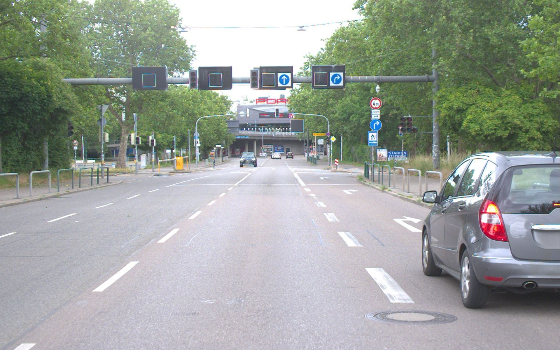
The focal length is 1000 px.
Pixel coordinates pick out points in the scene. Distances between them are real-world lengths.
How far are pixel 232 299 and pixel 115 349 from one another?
2583 mm

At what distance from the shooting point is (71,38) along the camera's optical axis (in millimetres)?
39178

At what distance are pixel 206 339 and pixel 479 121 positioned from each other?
36.6 m

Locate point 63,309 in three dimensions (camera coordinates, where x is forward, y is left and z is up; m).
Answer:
(9.76, 2.10, -1.33)

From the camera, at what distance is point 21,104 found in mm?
45116

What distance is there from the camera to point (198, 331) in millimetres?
8563

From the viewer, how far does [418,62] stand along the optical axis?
192ft

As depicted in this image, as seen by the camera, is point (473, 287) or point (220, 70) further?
point (220, 70)

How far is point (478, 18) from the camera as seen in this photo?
1968 inches

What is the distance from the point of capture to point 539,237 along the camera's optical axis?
8.89m

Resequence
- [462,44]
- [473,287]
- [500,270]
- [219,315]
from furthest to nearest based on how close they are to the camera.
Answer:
[462,44], [473,287], [219,315], [500,270]

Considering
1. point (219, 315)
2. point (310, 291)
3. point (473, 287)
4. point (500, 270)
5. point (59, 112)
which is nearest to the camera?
point (500, 270)

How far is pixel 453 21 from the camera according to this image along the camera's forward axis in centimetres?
4492

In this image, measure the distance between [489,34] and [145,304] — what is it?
1550 inches

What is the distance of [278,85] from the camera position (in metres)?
54.0

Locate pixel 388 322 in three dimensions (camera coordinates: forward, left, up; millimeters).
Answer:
(9144, -1005, -1373)

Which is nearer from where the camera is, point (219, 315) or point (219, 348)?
point (219, 348)

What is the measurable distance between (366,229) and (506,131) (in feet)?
81.6

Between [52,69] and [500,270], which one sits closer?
[500,270]

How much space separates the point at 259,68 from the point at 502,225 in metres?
45.1

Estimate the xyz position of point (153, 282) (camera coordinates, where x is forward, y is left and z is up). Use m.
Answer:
(11.69, 1.46, -1.29)

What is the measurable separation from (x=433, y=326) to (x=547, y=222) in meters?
1.37

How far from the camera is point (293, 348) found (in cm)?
788
